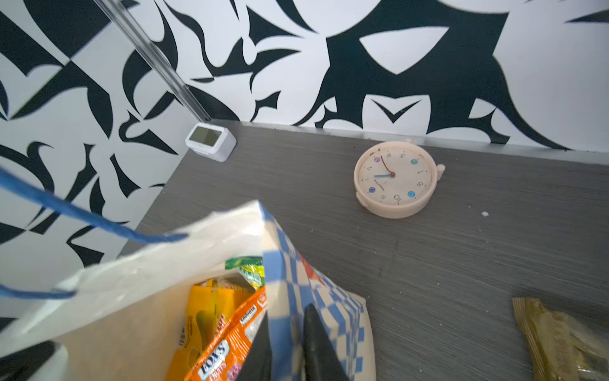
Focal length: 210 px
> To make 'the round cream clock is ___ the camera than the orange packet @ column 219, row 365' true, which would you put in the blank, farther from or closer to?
farther from
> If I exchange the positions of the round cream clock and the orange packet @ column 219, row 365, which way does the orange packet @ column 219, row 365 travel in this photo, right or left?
right
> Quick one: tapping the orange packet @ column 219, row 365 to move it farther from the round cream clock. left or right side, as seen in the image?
right
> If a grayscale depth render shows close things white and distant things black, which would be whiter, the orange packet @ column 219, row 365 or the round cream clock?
the orange packet
